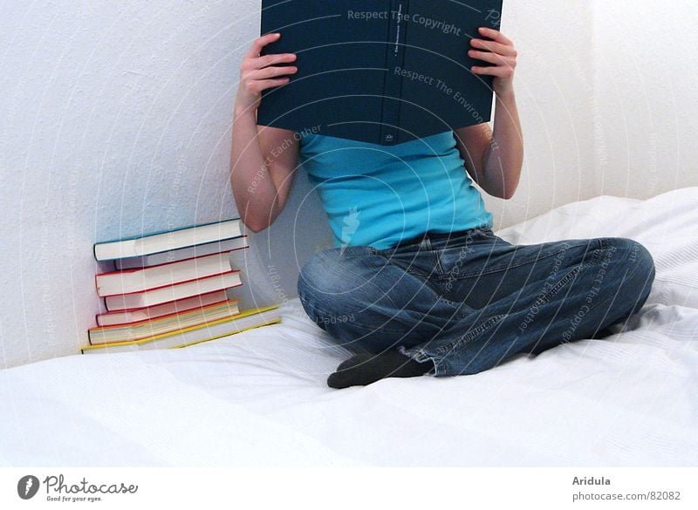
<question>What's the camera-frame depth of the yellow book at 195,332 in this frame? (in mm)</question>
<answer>1620 mm</answer>
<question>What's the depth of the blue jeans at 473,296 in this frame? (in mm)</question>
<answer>1592 mm</answer>
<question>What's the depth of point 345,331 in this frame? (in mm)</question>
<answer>1533 mm</answer>
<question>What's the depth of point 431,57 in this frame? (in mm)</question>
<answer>1517 mm</answer>
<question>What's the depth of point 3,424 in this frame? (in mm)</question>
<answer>1317 mm</answer>
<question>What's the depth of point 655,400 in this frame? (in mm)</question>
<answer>1362 mm</answer>
